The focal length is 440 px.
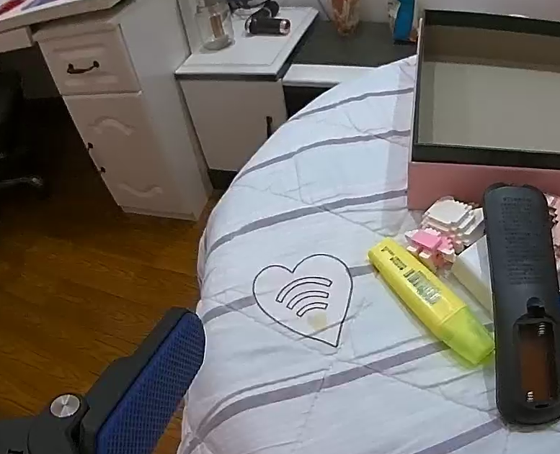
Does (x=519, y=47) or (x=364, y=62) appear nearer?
(x=519, y=47)

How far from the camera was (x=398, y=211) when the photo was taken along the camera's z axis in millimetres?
316

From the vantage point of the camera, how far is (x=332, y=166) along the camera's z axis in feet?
1.171

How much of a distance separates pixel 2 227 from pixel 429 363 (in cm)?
176.7

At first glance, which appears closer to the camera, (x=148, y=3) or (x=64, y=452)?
(x=64, y=452)

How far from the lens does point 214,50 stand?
3.753 feet

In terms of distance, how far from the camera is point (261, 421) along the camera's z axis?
238mm

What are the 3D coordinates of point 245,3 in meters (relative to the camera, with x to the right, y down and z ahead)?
(-0.138, -0.698, 1.285)

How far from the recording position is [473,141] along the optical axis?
0.347 meters

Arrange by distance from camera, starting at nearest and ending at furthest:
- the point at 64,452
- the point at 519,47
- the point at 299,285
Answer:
1. the point at 64,452
2. the point at 299,285
3. the point at 519,47

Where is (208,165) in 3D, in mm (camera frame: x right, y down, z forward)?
(-225, -187, 1366)

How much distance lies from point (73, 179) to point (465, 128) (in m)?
1.625

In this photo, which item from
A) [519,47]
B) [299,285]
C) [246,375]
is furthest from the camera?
[519,47]

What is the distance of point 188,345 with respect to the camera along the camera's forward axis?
0.107 m

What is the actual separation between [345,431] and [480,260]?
13.1 cm

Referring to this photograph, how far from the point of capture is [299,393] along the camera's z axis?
9.55 inches

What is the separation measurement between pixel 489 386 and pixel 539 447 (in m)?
0.047

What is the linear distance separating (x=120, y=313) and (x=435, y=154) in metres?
1.128

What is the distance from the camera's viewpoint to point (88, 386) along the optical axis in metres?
1.070

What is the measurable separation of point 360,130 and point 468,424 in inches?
10.37

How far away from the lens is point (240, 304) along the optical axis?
289mm

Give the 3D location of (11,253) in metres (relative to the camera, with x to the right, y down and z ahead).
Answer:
(-1.006, 0.120, 1.430)

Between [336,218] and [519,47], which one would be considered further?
[519,47]
